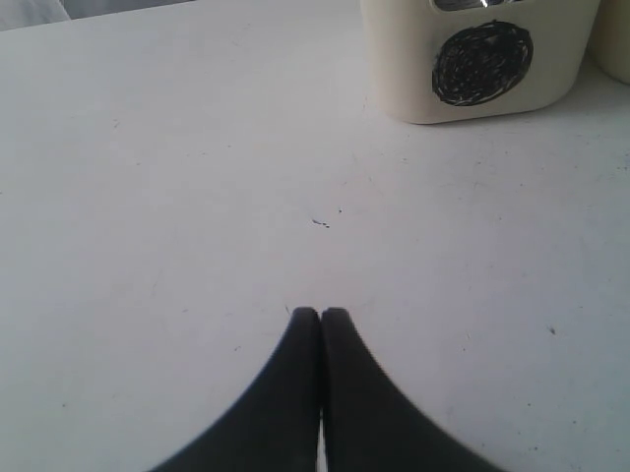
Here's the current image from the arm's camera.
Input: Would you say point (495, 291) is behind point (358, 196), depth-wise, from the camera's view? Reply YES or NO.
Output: NO
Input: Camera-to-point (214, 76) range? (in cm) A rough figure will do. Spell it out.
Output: Forty-nine centimetres
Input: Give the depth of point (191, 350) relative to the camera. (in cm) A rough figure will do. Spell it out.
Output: Twenty-six centimetres
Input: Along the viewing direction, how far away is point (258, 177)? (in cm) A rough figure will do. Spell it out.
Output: Thirty-six centimetres
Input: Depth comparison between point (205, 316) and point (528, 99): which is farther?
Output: Point (528, 99)
